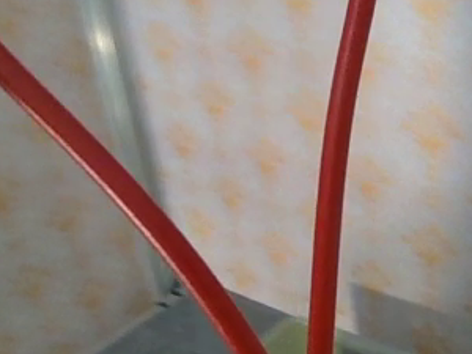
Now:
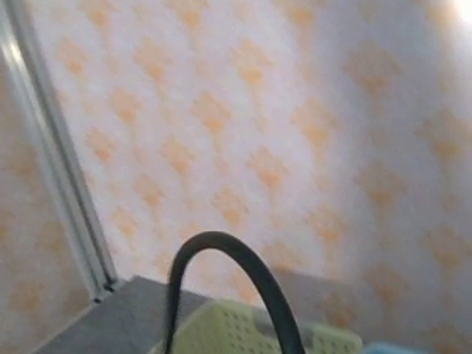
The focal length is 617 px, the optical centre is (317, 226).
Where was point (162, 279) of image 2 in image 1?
[236, 288]
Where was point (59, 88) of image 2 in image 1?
[144, 77]
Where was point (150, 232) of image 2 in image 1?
[225, 236]
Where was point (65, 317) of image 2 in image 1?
[126, 318]
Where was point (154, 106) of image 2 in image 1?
[247, 101]
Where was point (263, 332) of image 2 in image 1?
out of view
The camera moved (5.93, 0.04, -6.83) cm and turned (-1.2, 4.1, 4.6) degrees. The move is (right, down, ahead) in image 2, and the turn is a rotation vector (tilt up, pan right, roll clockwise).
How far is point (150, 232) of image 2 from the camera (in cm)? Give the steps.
Same point in image 1: (225, 236)
Lens distortion: small
Without the rotation = (225, 236) rotated by (1.2, -4.1, -4.6) degrees = (180, 232)
Parallax in x = 180 - 150 = 30 px
Pixels from centre = 180 - 317 = -137 px
Depth = (focal length * move right - pixels from centre * move ahead) / parallax = (617 * 5.93 - (-137) * (-6.83)) / 30 = (3658.81 - 935.71) / 30 = 2723.1 / 30 = 90.8 cm
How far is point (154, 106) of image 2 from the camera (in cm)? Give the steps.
Same point in image 1: (247, 101)
Lens distortion: small
Without the rotation = (247, 101) rotated by (1.2, -4.1, -4.6) degrees = (191, 94)
Parallax in x = 191 - 154 = 37 px
Pixels from centre = 191 - 317 = -126 px
Depth = (focal length * move right - pixels from centre * move ahead) / parallax = (617 * 5.93 - (-126) * (-6.83)) / 37 = (3658.81 - 860.58) / 37 = 2798.23 / 37 = 75.6 cm
